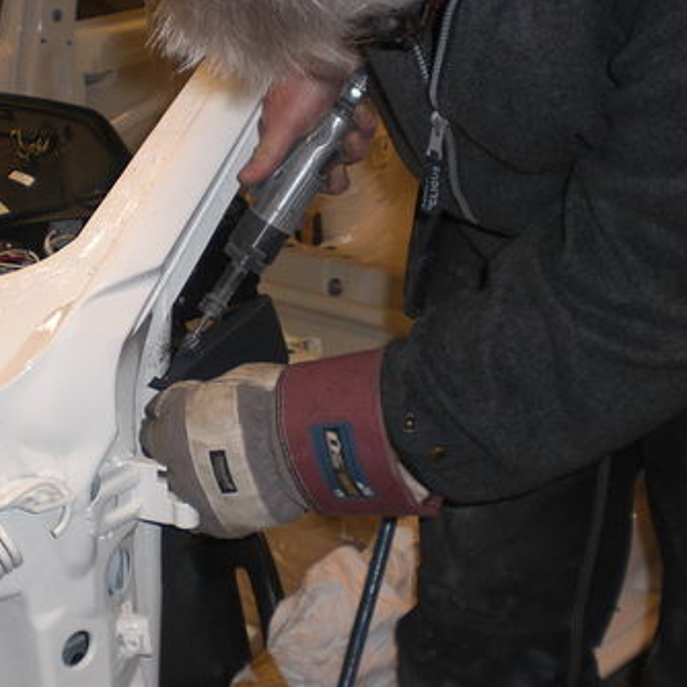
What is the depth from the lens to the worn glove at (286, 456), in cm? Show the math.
Edge pixels: (143, 453), (385, 422)
Real span across the view ≈ 16.2 cm
Apparent span = √((385 - 143)² + (453 - 422)²) = 244 px
Focal length ≈ 1370 px
Distance from the camera = focal length × real span / apparent span = 1370 × 16.2 / 244 = 91.0 cm
